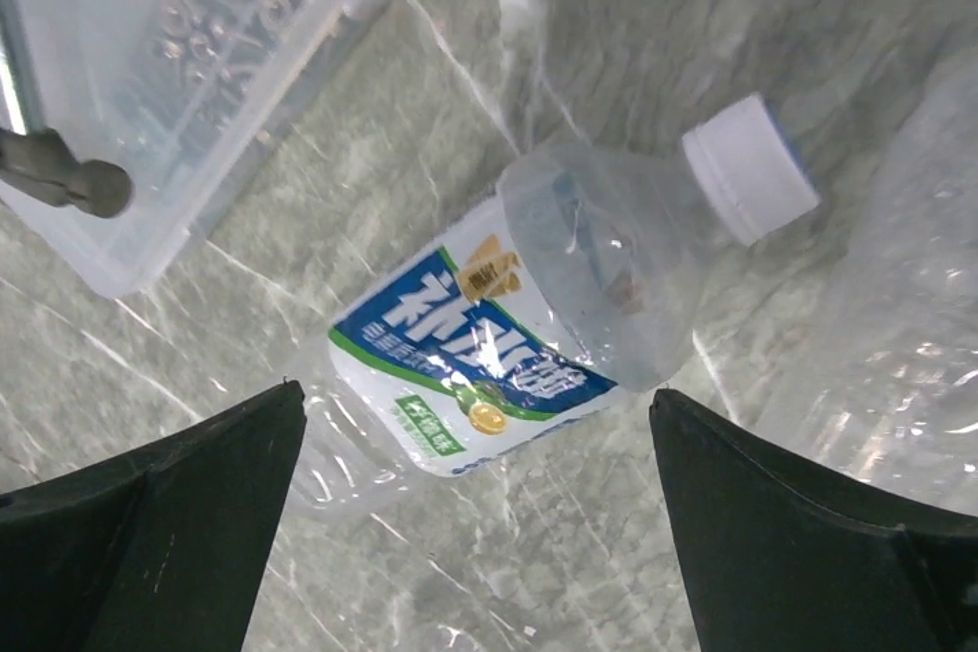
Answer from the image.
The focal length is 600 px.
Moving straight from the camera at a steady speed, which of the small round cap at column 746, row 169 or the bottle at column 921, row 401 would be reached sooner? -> the small round cap
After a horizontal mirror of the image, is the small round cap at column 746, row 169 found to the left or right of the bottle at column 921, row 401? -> right
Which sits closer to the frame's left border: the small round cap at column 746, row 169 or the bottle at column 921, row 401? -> the small round cap
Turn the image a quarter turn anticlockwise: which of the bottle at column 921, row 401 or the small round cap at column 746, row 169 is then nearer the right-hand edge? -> the bottle
